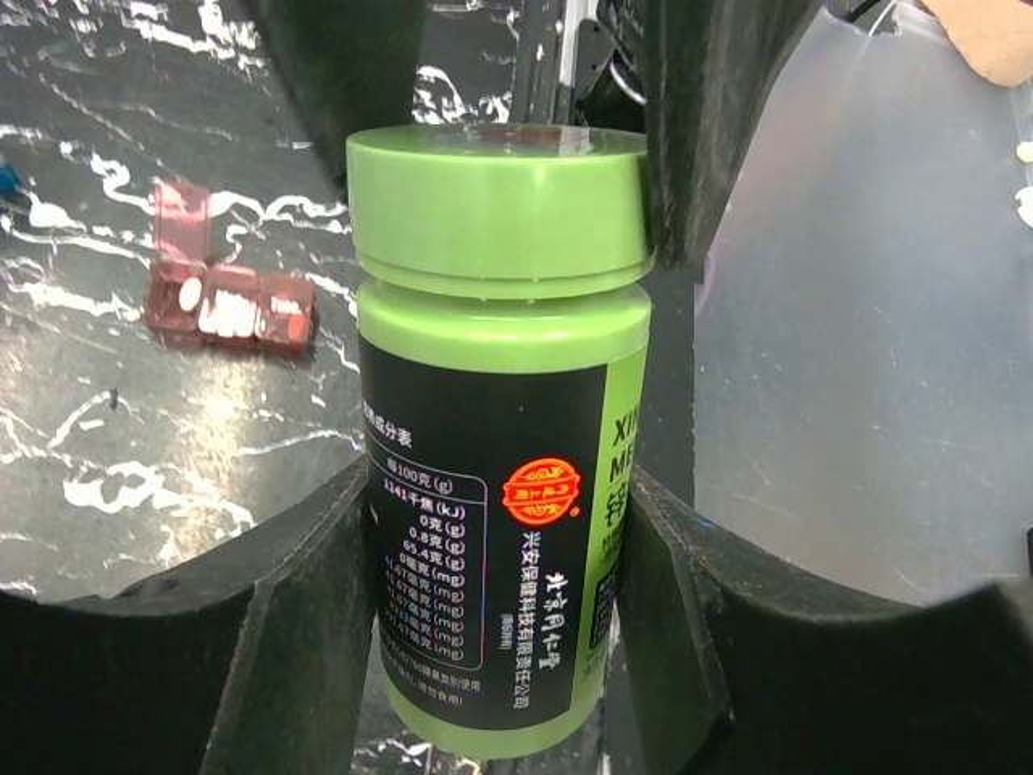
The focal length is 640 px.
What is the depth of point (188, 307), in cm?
34.0
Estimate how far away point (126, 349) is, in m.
0.34
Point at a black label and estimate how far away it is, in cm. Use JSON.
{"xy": [481, 459], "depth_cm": 9.3}
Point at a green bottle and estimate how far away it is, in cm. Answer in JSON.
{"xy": [501, 233], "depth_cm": 7.9}
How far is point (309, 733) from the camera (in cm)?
8.7
